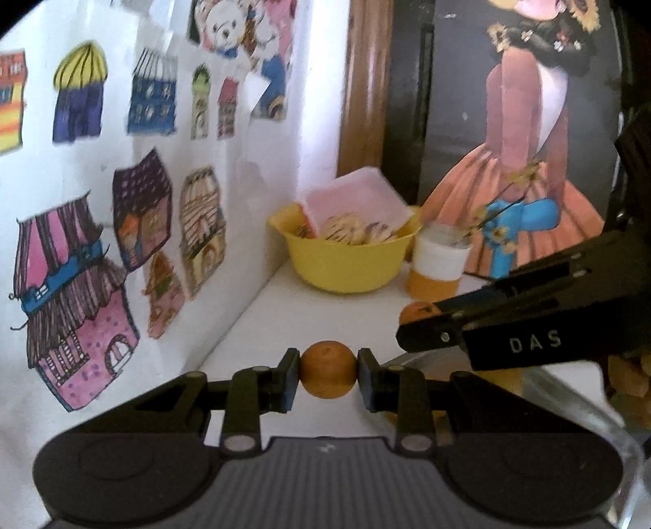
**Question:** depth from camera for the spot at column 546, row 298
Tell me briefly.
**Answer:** I'd estimate 8.9 centimeters.

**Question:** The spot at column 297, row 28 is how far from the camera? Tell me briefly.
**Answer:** Maybe 33.7 centimeters.

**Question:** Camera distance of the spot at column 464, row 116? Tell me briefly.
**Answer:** Close to 58.4 centimeters.

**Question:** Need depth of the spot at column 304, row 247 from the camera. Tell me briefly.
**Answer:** Approximately 36.5 centimeters.

